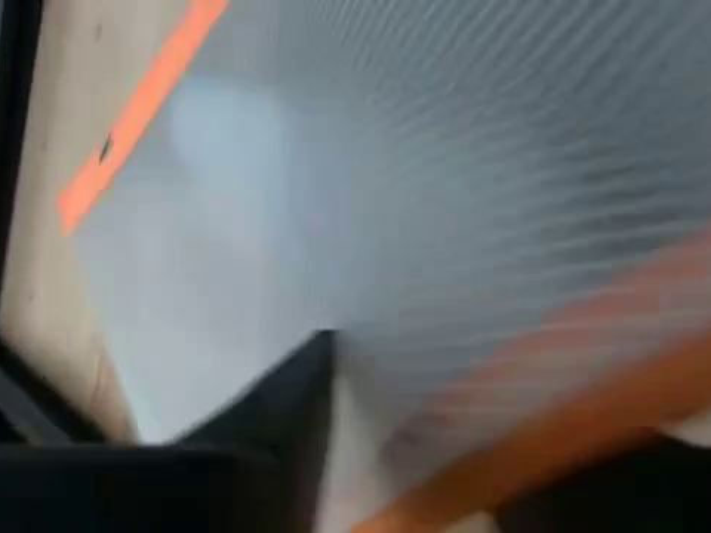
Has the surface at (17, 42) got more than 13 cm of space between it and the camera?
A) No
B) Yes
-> B
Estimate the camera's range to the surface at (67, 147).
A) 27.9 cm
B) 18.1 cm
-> A
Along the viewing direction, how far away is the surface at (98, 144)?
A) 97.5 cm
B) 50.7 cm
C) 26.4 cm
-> C
